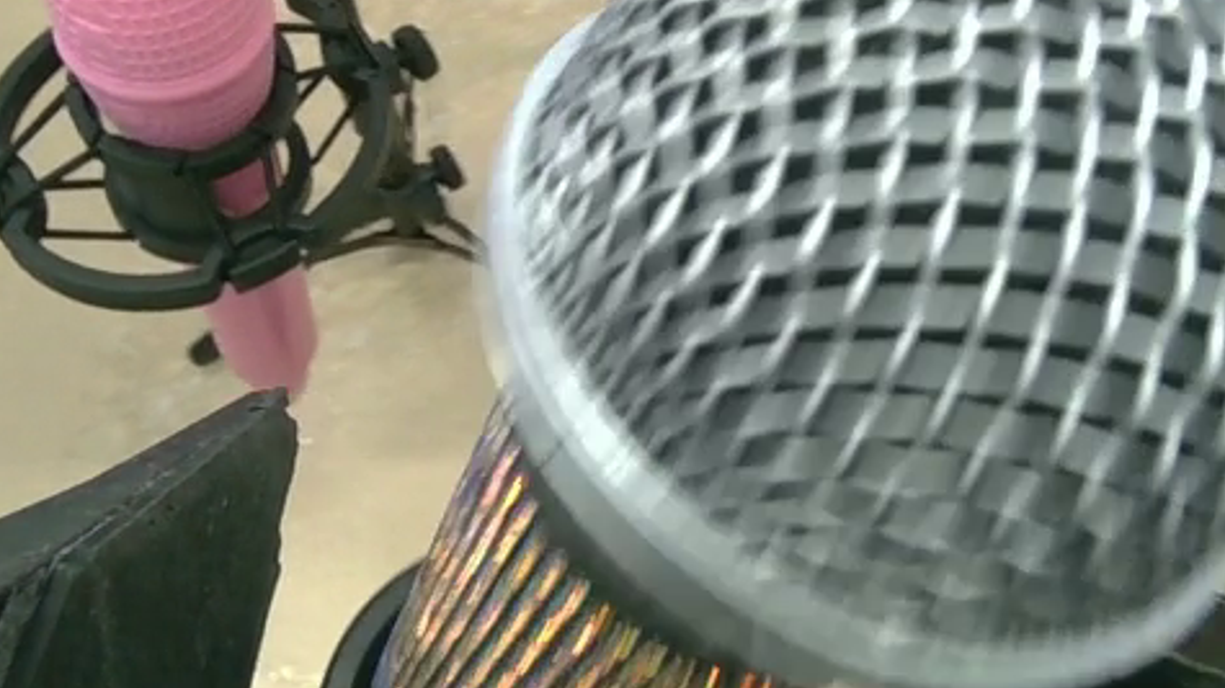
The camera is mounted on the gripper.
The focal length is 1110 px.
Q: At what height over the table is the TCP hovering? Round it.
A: 36 centimetres
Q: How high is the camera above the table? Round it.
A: 50 centimetres
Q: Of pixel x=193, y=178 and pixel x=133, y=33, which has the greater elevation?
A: Pixel x=133, y=33
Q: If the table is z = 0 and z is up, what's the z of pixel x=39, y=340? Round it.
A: 0 centimetres
